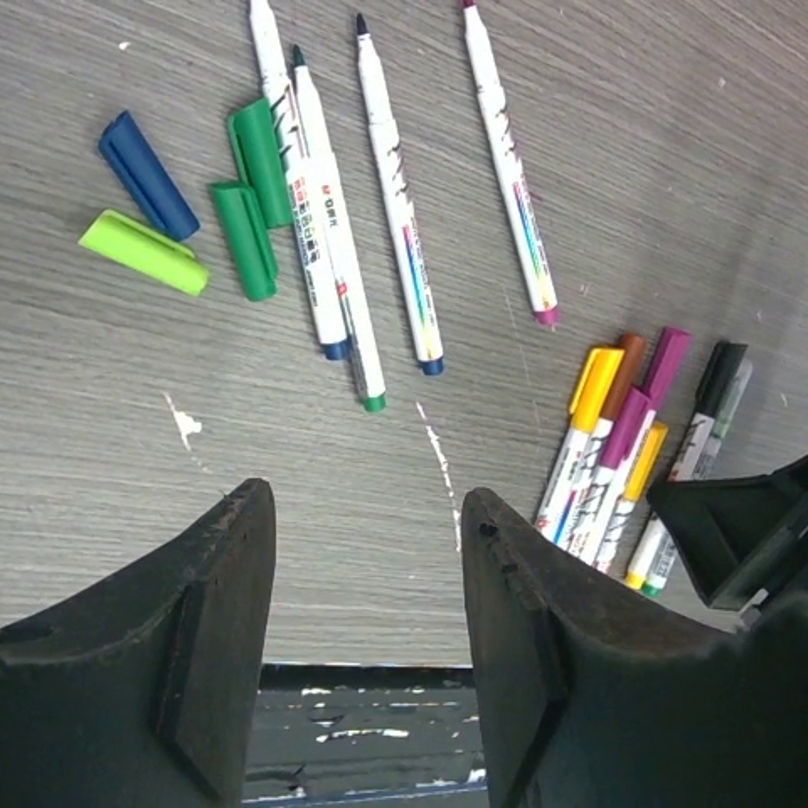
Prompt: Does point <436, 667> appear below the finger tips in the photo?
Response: yes

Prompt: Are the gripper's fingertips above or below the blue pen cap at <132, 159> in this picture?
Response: below

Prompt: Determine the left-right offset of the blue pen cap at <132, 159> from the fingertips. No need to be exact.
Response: left 74 millimetres

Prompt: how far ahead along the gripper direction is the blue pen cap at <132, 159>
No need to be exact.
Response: about 122 millimetres

